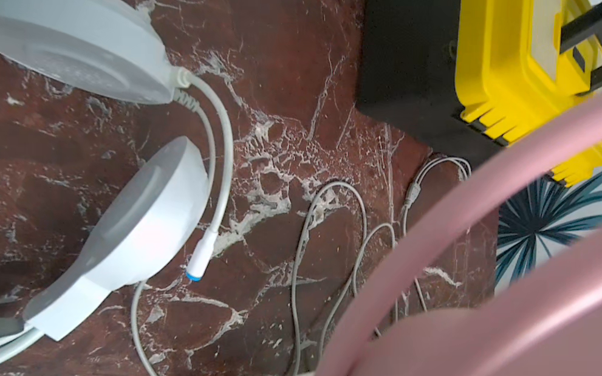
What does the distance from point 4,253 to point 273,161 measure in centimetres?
21.8

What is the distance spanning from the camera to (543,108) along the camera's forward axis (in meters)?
0.393

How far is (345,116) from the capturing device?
0.463 meters

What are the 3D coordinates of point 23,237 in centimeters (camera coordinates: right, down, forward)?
(-17.3, 3.1, 26.0)

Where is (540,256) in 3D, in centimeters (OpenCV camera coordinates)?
(43.4, 11.7, 71.5)

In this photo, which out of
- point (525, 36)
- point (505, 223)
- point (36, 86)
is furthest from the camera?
point (505, 223)

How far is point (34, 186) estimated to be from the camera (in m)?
0.266

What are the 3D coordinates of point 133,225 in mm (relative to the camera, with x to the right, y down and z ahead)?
(-86, 19, 215)

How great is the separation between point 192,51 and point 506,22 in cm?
26.0

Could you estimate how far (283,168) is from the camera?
40.0 cm

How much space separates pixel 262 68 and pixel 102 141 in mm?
158

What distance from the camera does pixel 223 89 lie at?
36.2 cm

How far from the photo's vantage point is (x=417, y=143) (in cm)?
55.6

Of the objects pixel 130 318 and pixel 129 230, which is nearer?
pixel 129 230

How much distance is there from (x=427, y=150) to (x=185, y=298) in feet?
1.275

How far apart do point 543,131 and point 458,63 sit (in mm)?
331

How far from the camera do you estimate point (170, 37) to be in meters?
0.333

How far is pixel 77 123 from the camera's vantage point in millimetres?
285

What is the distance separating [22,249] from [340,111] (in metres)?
0.316

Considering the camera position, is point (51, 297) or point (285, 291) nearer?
point (51, 297)

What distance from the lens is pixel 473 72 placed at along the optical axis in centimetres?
35.1

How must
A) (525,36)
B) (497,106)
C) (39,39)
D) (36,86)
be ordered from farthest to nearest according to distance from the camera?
(497,106)
(525,36)
(36,86)
(39,39)
